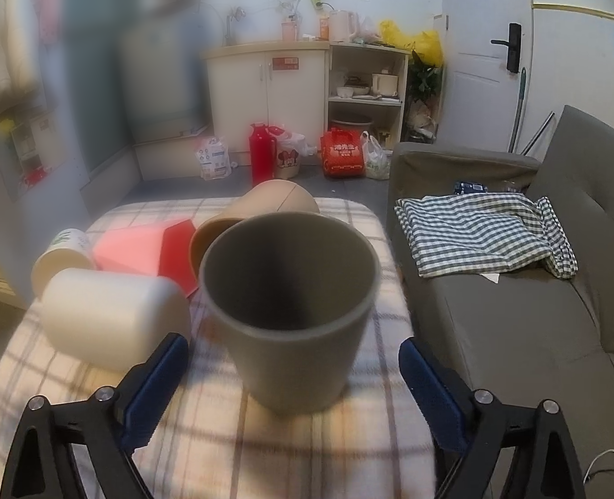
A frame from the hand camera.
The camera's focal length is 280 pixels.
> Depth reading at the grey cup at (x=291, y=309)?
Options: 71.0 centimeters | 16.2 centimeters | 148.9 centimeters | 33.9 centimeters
16.2 centimeters
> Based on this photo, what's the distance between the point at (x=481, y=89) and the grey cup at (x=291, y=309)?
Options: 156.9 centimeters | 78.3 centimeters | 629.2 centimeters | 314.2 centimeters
156.9 centimeters
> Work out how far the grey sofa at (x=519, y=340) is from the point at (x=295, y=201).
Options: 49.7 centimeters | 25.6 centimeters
49.7 centimeters
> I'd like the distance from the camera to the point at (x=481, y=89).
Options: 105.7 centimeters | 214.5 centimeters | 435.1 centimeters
105.7 centimeters
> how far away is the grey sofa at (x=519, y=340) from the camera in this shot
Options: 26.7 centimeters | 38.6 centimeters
38.6 centimeters
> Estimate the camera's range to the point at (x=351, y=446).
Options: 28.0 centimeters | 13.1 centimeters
13.1 centimeters
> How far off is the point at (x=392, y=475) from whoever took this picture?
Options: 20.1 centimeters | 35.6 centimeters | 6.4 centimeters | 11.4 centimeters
11.4 centimeters
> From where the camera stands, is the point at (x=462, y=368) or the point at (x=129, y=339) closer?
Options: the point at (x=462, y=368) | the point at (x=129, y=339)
the point at (x=129, y=339)
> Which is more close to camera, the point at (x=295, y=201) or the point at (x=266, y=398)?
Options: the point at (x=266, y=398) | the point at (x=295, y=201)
the point at (x=266, y=398)
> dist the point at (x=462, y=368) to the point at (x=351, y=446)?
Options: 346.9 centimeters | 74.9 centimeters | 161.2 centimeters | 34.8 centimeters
34.8 centimeters
